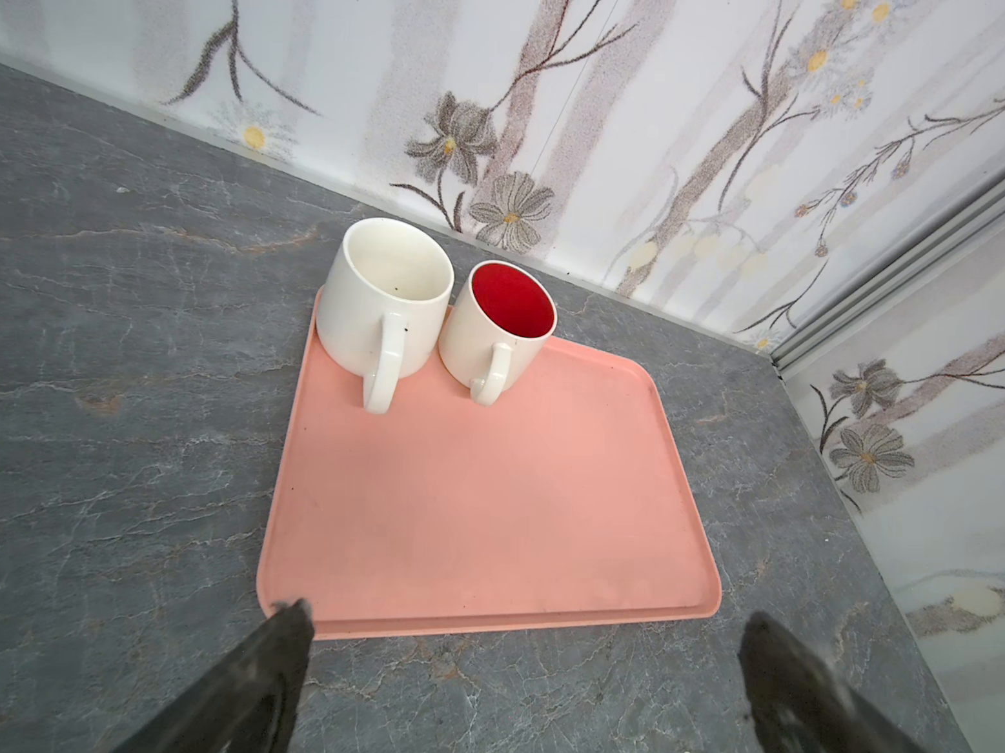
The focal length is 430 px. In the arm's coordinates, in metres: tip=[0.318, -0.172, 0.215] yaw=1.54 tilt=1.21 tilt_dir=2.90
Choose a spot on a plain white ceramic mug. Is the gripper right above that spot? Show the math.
Plain white ceramic mug: pixel (391, 272)
Going straight down, the gripper lands at: (333, 714)
Error right in the image ≈ -0.035 m, ignoring height (the point only appears right of the landing spot because of the viewpoint)
Error up in the image ≈ 0.266 m
Image right, in the arm's axes = (cos(yaw), sin(yaw)) = (cos(1.54), sin(1.54)) = (0.031, 1.000)
Image up, in the arm's axes = (-sin(yaw), cos(yaw)) = (-1.000, 0.031)
Move = error right · image right + error up · image up = -0.035 · (0.031, 1.000) + 0.266 · (-1.000, 0.031) = (-0.267, -0.027) m
Target = tip + move = (0.318, -0.172) + (-0.267, -0.027) = (0.051, -0.199) m
Distance to move = √((-0.267)² + (-0.027)²) = 0.268 m
Lined up (within 0.02 m)? 0.268 ≥ 0.02, so no
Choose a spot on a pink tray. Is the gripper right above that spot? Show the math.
Pink tray: pixel (456, 514)
Going straight down, the gripper lands at: (333, 714)
Error right in the image ≈ 0.057 m
Error up in the image ≈ 0.115 m
Image right, in the arm's axes = (cos(yaw), sin(yaw)) = (cos(1.54), sin(1.54)) = (0.031, 1.000)
Image up, in the arm's axes = (-sin(yaw), cos(yaw)) = (-1.000, 0.031)
Move = error right · image right + error up · image up = 0.057 · (0.031, 1.000) + 0.115 · (-1.000, 0.031) = (-0.113, 0.061) m
Target = tip + move = (0.318, -0.172) + (-0.113, 0.061) = (0.205, -0.111) m
Distance to move = √((-0.113)² + 0.061²) = 0.128 m
Lined up (within 0.02 m)? 0.128 ≥ 0.02, so no
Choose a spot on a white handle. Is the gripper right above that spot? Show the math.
White handle: pixel (383, 380)
Going straight down, the gripper lands at: (333, 714)
Error right in the image ≈ -0.022 m, ignoring height (the point only appears right of the landing spot because of the viewpoint)
Error up in the image ≈ 0.167 m
Image right, in the arm's axes = (cos(yaw), sin(yaw)) = (cos(1.54), sin(1.54)) = (0.031, 1.000)
Image up, in the arm's axes = (-sin(yaw), cos(yaw)) = (-1.000, 0.031)
Move = error right · image right + error up · image up = -0.022 · (0.031, 1.000) + 0.167 · (-1.000, 0.031) = (-0.168, -0.017) m
Target = tip + move = (0.318, -0.172) + (-0.168, -0.017) = (0.150, -0.189) m
Distance to move = √((-0.168)² + (-0.017)²) = 0.169 m
Lined up (within 0.02 m)? 0.169 ≥ 0.02, so no
